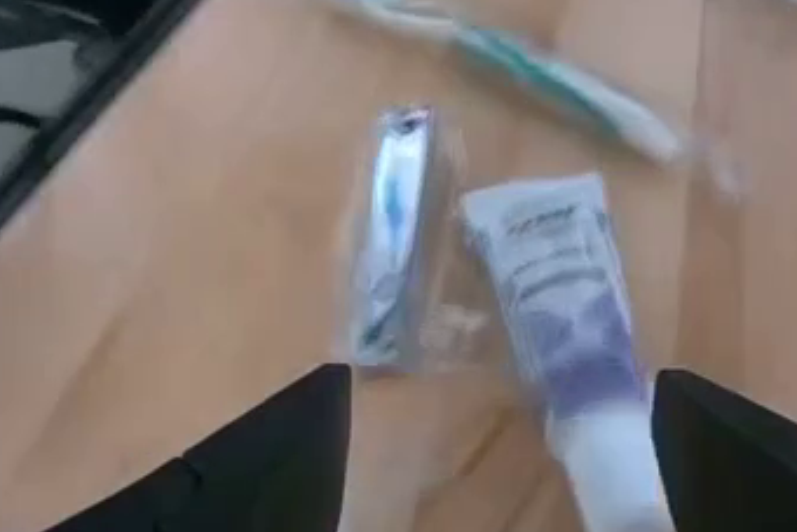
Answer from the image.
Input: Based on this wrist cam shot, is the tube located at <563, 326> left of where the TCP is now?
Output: No.
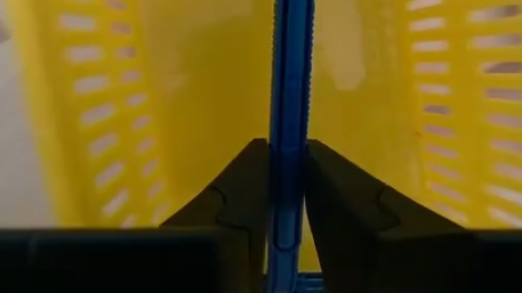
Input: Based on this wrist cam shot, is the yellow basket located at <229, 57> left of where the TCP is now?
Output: Yes.
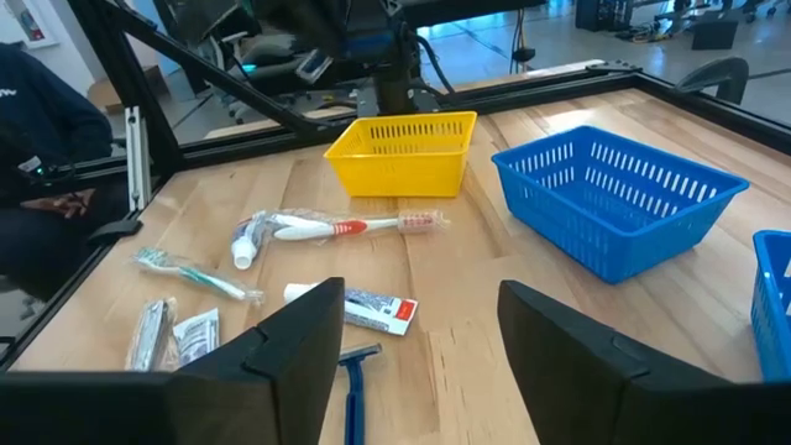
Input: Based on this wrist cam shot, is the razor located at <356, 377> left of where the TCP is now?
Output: Yes.
